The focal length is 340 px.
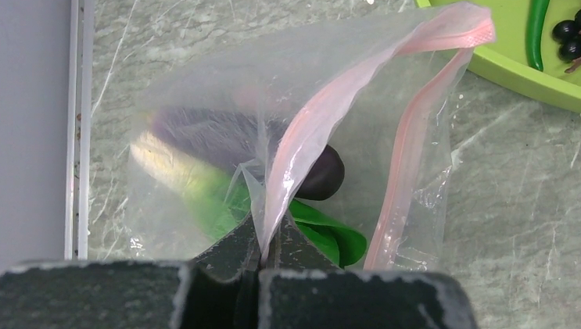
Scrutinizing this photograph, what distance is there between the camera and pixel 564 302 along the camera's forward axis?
11.52 inches

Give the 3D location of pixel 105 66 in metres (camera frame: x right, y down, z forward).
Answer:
(-0.218, -0.115, 0.393)

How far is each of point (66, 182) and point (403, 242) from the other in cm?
40.7

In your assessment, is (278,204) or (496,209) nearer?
(278,204)

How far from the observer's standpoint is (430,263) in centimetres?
31.4

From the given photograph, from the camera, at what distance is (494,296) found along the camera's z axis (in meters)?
0.302

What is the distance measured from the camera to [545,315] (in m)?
0.294

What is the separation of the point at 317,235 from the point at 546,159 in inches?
9.03

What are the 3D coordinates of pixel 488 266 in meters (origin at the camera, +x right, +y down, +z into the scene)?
(0.180, 0.092, 0.305)

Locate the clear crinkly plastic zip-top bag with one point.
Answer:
(215, 109)

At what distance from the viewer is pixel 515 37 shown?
31.7 centimetres

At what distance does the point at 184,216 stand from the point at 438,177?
0.259m

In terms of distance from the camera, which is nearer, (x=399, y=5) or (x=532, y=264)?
(x=532, y=264)

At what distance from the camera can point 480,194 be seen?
312mm

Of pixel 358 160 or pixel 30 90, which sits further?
pixel 30 90

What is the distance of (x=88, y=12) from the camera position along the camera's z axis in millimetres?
409

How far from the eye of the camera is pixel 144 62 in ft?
1.261

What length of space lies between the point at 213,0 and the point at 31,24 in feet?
0.725
